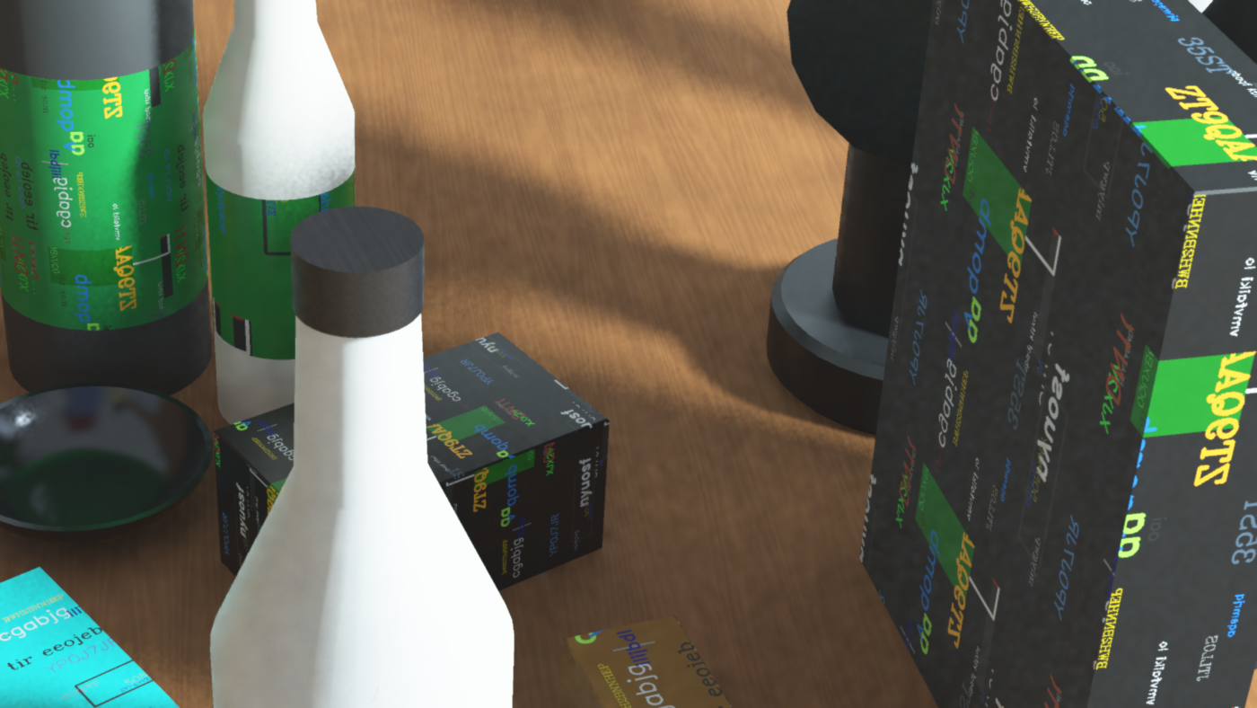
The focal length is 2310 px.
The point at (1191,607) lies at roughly 709 mm from the camera.
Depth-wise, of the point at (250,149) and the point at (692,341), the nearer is the point at (250,149).
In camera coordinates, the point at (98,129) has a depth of 917 mm.
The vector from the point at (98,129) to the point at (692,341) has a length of 290 mm.
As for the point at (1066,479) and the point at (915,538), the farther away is the point at (915,538).
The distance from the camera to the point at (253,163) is 905 mm.
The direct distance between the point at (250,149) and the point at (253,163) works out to 6 mm.
